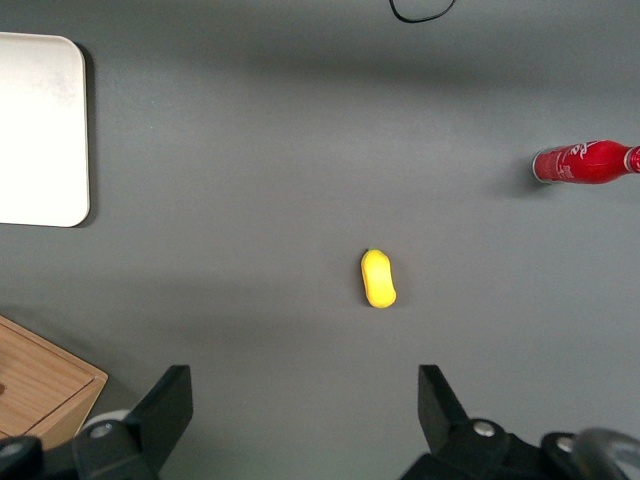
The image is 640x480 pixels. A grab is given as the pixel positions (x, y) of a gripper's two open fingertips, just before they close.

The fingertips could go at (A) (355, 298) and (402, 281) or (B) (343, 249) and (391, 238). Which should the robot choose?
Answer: A

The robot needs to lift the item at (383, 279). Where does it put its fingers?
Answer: [[356, 281], [395, 273]]

